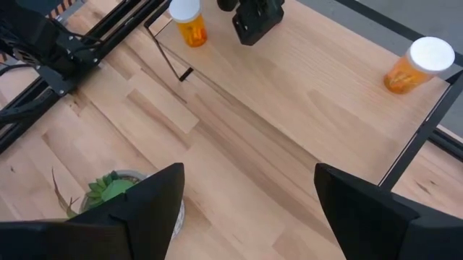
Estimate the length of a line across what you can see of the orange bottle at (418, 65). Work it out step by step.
Actual size ≈ 4.3 cm
Edges: (408, 49), (427, 80)
Size in the image = √((427 − 408)² + (80 − 49)²) = 36 px
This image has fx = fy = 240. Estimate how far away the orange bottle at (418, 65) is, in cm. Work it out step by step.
Depth = focal length × actual size ÷ size in the image = 240 × 4.3 ÷ 36 = 28.7 cm
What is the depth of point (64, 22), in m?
0.636
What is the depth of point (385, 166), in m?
0.297
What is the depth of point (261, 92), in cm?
34.7
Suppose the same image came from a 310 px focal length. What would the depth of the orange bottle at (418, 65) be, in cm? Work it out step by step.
Depth = focal length × actual size ÷ size in the image = 310 × 4.3 ÷ 36 = 37.0 cm
